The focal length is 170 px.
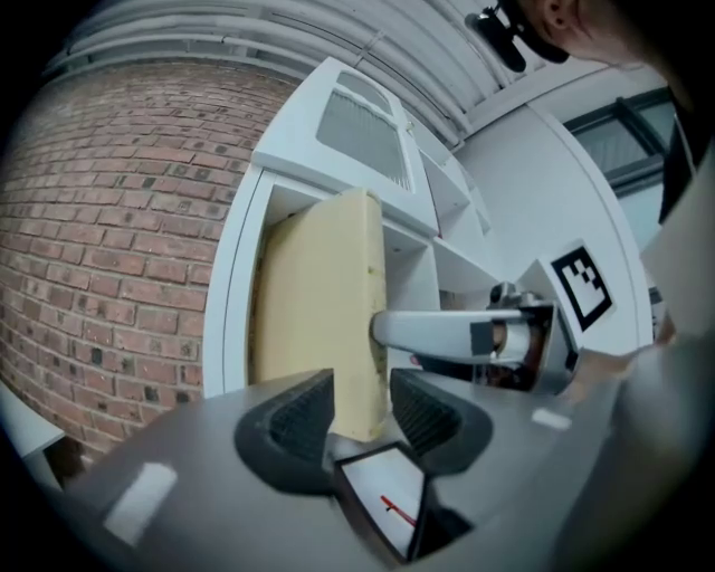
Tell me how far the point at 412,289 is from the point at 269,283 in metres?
0.239

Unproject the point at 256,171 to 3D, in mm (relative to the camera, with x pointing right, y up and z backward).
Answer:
(-110, 119, -141)

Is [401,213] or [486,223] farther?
[486,223]

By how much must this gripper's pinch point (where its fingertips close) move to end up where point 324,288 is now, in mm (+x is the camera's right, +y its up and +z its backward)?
(-39, 50, -34)

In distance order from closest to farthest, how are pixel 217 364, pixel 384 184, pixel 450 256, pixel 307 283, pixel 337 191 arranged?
pixel 217 364, pixel 307 283, pixel 337 191, pixel 384 184, pixel 450 256

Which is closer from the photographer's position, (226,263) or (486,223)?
(226,263)

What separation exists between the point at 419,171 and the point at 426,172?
23.6cm

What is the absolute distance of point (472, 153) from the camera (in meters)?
1.146

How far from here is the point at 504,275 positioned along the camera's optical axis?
0.727 metres

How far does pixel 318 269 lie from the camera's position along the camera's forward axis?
15.1cm

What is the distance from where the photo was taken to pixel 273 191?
6.18 inches

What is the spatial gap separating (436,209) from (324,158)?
646 millimetres

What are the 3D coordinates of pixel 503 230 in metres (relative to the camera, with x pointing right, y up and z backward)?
(0.952, 0.362, -0.900)

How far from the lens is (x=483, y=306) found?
2.569 ft

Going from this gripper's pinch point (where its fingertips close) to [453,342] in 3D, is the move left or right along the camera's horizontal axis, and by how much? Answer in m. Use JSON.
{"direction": "right", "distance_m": 0.047}

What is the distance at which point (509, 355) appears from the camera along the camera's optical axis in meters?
0.081

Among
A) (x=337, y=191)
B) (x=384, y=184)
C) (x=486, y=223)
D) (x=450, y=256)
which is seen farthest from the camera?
(x=486, y=223)

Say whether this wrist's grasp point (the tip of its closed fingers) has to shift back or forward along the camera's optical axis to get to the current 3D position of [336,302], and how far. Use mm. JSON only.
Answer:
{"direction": "forward", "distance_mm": 25}

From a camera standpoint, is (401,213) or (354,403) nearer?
(354,403)

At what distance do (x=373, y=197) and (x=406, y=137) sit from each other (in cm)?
34.1

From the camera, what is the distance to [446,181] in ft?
1.676

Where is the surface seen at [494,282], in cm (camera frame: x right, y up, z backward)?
(56.5, 1.1, -60.4)

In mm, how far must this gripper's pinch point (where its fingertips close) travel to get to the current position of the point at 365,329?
23

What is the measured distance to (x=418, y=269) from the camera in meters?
0.302

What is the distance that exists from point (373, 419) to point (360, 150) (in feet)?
1.135

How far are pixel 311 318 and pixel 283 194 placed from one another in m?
0.138

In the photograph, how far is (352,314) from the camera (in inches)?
4.94
